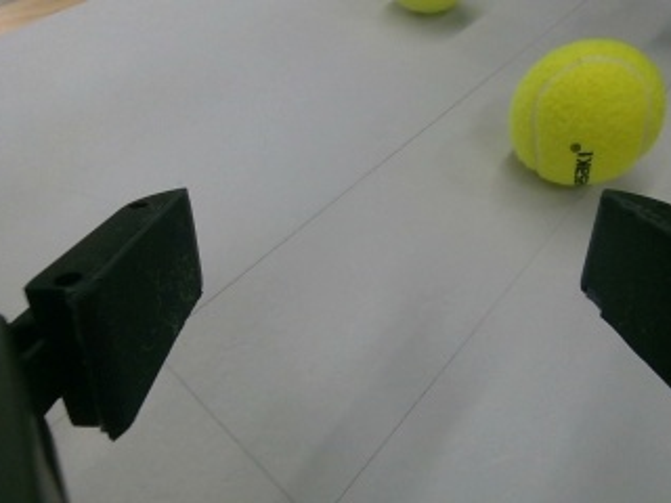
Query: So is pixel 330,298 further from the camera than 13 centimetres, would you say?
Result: yes
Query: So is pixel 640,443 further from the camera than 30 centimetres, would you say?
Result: no
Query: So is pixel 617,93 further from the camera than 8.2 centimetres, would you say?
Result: yes
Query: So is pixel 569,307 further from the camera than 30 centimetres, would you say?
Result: no
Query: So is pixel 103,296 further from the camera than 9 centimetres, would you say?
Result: no
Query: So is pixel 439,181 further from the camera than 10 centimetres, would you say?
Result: yes
